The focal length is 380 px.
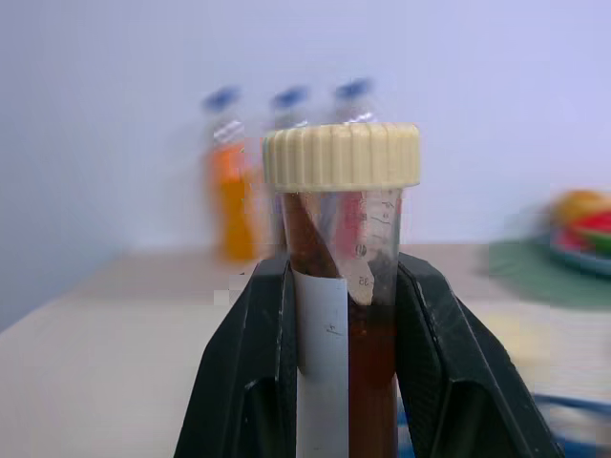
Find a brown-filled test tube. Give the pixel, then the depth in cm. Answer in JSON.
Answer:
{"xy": [340, 287], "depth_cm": 7.7}

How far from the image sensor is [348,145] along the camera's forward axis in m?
0.070

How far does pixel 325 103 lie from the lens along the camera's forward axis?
0.528 metres

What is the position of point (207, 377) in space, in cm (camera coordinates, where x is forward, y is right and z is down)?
(6.1, -1.6, 2.4)

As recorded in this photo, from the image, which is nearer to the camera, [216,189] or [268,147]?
[268,147]

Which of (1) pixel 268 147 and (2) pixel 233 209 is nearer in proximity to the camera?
(1) pixel 268 147

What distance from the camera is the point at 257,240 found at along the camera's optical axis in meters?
0.588

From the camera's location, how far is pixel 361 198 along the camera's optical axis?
2.87 inches

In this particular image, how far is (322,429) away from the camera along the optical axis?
8.6 cm

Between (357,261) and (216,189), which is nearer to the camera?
(357,261)

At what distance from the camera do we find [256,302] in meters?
0.072

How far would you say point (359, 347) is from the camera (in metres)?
0.079

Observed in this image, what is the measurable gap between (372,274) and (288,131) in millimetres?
33

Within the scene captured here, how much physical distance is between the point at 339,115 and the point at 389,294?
0.481 meters

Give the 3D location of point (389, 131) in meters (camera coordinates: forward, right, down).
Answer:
(0.071, 0.016, -0.019)

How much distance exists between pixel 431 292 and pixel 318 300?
0.023 metres

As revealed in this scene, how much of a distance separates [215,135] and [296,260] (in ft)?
1.622

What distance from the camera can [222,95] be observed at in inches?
21.22
